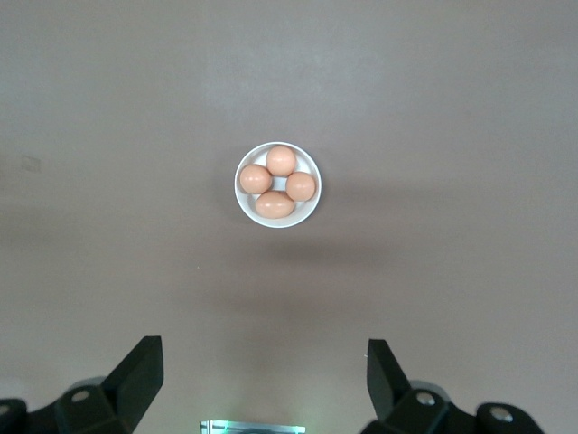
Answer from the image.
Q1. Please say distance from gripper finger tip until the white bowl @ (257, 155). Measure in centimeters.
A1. 36.8 centimeters

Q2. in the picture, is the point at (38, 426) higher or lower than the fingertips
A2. lower

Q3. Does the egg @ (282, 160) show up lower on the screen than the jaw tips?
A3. no

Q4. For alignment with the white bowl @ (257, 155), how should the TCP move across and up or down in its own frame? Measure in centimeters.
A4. left by 3.4 centimeters, then up by 10.9 centimeters

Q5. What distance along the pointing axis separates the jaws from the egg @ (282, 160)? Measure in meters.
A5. 0.316 meters

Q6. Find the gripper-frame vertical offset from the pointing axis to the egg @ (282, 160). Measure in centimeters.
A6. up by 10.1 centimeters

